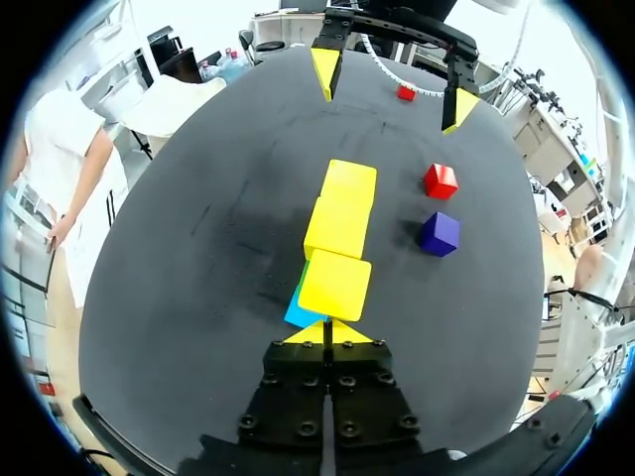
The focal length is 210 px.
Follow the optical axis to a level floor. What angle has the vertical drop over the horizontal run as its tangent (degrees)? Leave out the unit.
68
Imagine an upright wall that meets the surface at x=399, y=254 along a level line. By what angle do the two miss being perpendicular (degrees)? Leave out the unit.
0
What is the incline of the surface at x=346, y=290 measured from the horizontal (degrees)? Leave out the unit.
0
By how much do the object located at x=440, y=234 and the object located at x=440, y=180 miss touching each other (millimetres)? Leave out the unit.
41
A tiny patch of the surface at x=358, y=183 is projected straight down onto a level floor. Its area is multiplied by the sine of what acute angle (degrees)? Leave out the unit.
89
